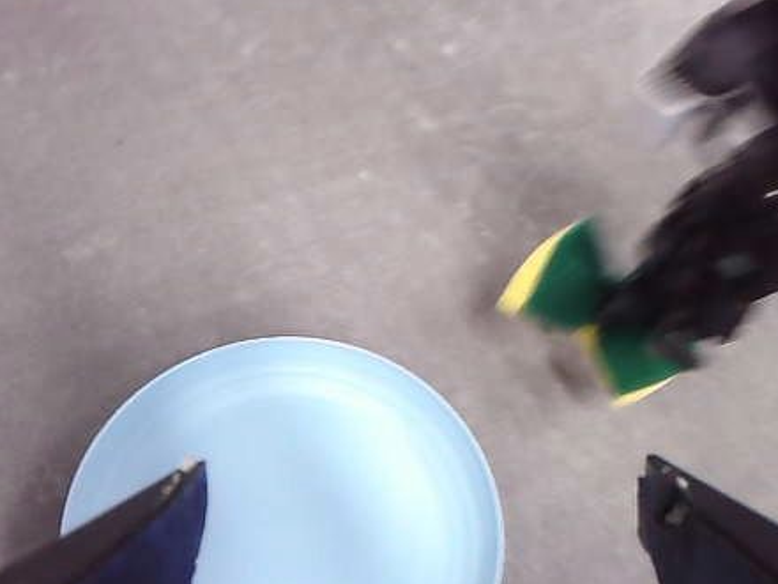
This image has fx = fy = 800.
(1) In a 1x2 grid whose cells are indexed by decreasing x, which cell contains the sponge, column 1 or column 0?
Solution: column 0
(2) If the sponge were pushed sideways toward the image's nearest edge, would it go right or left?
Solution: right
